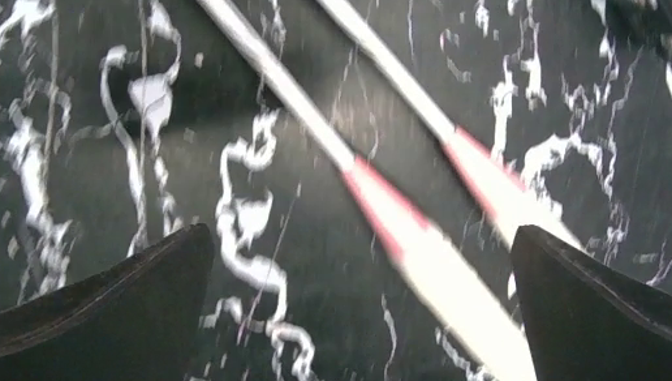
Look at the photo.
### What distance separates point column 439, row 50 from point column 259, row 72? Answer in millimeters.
74 millimeters

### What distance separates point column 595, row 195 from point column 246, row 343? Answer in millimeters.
184 millimeters

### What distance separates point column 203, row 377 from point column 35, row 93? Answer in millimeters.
142 millimeters

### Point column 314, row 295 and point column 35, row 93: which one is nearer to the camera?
point column 35, row 93

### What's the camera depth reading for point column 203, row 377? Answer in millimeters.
264 millimeters

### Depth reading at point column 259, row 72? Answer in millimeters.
215 millimeters

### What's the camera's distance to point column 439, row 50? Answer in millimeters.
227 millimeters

